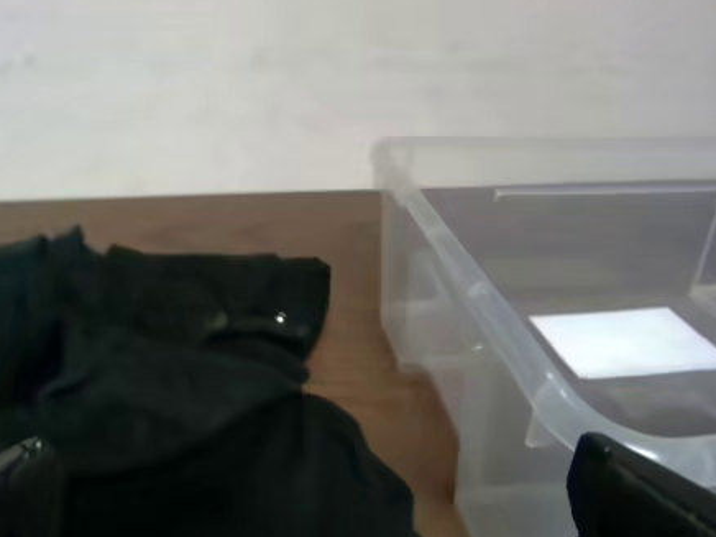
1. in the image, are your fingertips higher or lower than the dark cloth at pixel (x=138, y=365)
lower
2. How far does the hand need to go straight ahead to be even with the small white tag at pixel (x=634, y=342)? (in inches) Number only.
9.8
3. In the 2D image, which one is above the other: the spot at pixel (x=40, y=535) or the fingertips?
the fingertips
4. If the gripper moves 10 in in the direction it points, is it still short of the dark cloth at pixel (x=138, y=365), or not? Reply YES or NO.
NO
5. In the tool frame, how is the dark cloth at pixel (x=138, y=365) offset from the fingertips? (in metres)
0.082 left / 0.085 down / 0.147 forward
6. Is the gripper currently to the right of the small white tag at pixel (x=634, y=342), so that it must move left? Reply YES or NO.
NO
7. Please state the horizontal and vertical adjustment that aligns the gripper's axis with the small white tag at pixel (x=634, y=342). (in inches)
9.3 right / 5.4 down
